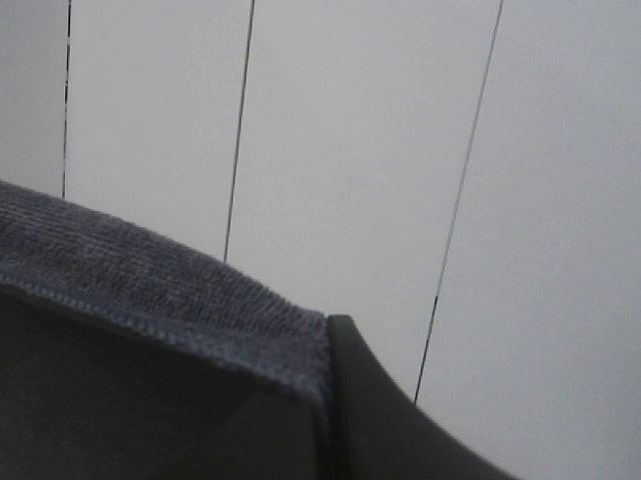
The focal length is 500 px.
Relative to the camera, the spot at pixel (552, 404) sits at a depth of 31.4 in.
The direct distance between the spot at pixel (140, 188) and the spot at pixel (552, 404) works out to 29.9 in.
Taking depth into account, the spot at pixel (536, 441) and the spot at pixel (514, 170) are 17.4 in apart.
